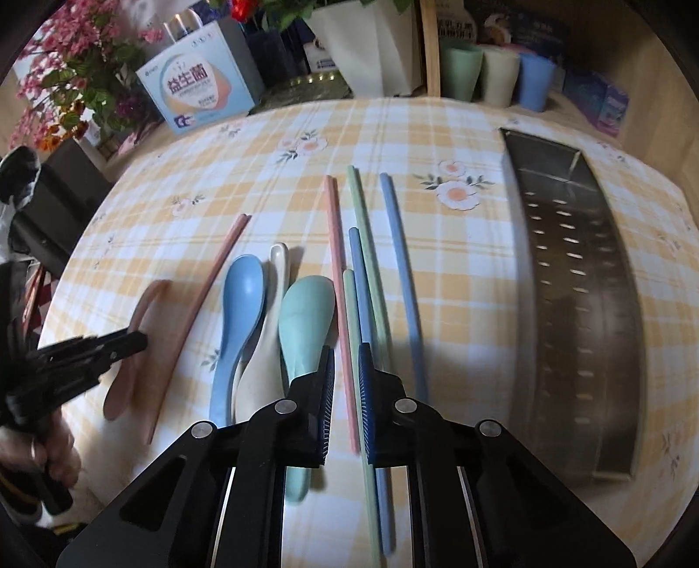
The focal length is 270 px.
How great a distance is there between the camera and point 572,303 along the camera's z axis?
14.4 centimetres

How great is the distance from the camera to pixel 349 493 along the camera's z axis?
123 mm

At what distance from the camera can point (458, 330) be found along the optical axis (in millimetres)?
157

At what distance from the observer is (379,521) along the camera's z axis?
0.112m

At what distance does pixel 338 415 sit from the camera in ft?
0.482

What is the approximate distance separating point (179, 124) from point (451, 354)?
2.441 ft

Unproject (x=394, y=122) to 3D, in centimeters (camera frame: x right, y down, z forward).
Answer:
(5.9, -20.4, 27.7)

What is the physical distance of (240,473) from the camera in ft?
0.162

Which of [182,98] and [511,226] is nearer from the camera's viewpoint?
[511,226]

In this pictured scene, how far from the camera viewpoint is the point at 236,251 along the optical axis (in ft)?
0.730

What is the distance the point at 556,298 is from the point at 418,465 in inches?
6.56

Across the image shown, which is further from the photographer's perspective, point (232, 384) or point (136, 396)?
point (136, 396)

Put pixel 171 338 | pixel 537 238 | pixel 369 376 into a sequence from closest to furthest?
pixel 369 376 < pixel 537 238 < pixel 171 338

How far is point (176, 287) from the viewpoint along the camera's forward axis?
0.219 metres

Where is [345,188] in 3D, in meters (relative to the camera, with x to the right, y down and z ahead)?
(0.001, -0.093, 0.233)

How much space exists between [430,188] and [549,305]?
137mm
